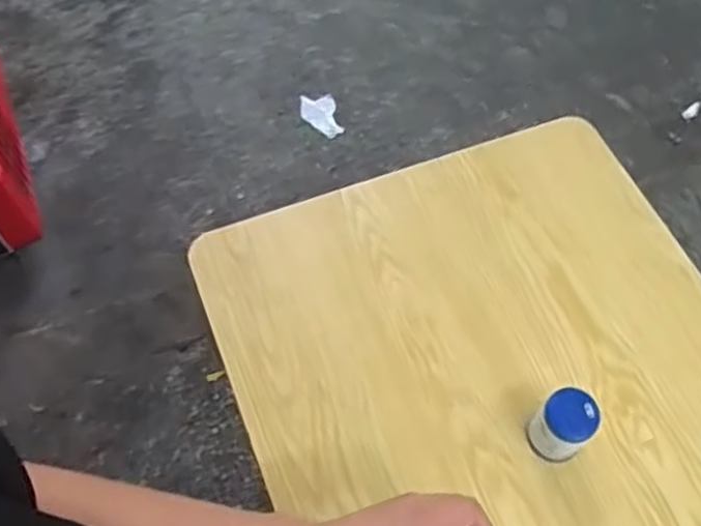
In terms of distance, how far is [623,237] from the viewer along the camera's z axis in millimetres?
885

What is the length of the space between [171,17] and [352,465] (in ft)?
4.954

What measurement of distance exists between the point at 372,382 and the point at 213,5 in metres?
1.470

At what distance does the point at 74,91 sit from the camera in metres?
1.763

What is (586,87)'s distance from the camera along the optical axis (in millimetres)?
1919

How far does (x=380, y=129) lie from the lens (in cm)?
184.5

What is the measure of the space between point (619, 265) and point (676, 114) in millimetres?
1076

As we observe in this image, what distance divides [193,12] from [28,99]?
0.490m

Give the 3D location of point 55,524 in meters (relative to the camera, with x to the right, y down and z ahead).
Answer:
(-0.142, 0.126, 0.357)

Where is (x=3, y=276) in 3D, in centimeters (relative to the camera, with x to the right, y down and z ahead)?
(-74.6, 3.0, 159.8)

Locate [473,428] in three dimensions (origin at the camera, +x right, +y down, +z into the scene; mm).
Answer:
(139, 186, 803)

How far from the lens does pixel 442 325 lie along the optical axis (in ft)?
2.765

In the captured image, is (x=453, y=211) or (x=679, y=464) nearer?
(x=679, y=464)

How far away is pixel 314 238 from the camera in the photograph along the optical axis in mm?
879

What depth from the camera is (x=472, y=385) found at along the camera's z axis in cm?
82.0

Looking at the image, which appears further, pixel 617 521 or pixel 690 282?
pixel 690 282

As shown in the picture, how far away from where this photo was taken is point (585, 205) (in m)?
0.906

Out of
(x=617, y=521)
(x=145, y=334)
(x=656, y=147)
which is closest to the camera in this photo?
(x=617, y=521)

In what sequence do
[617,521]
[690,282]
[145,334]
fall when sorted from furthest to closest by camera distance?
1. [145,334]
2. [690,282]
3. [617,521]

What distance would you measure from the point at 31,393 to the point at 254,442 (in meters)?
0.845

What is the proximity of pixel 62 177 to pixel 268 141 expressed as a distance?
1.594ft

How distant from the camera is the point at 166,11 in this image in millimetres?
1942

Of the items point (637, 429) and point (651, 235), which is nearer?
point (637, 429)
